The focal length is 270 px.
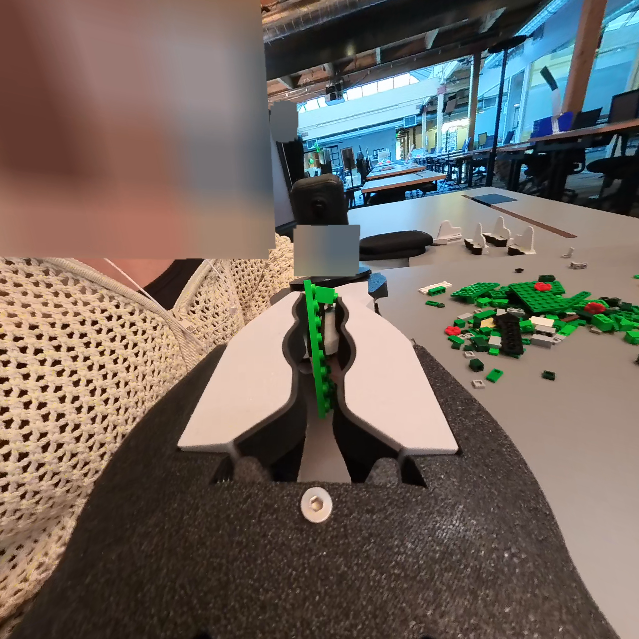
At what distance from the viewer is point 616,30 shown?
4115 mm

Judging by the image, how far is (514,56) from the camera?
16.290ft

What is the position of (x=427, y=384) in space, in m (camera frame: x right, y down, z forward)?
(0.032, 0.019, 0.079)

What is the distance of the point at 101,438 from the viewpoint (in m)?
0.189

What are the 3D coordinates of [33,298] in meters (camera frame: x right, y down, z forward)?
(-0.195, -0.014, 0.183)

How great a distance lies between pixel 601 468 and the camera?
166 millimetres

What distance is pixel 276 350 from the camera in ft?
0.300

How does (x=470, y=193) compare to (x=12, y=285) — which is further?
(x=470, y=193)

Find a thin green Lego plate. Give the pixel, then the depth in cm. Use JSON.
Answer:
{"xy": [317, 349], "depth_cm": 12.5}

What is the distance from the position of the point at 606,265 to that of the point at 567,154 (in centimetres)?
385.5

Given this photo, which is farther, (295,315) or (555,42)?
(555,42)

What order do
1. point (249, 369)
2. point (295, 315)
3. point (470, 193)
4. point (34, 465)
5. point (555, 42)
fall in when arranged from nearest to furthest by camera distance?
point (249, 369) → point (295, 315) → point (34, 465) → point (470, 193) → point (555, 42)

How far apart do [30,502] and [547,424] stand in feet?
1.144

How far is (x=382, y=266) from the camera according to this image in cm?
58.5

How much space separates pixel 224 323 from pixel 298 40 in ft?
17.704

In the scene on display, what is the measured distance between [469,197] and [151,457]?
4.980 ft

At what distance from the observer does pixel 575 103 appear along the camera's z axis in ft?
11.767

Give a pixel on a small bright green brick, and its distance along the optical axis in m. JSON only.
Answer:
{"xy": [325, 296], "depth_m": 0.136}

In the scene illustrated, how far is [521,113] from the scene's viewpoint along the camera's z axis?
16.122 ft
